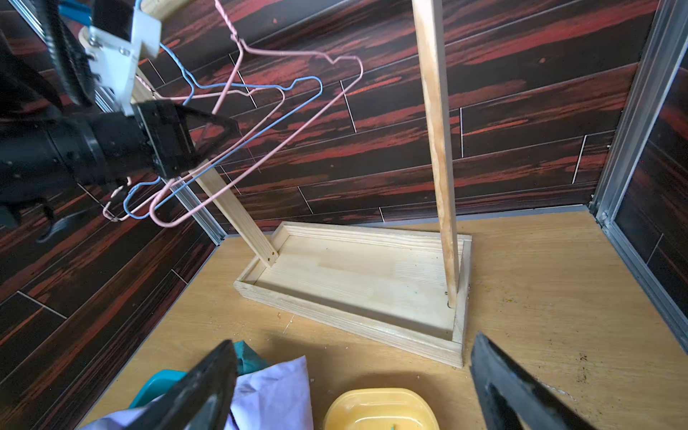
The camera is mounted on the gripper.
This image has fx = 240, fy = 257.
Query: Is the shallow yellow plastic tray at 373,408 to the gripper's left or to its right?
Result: right
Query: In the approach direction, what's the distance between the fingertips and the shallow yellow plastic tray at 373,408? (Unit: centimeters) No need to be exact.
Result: ~14 centimeters
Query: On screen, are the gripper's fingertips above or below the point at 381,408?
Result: above
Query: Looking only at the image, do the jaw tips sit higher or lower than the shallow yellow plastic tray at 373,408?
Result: higher
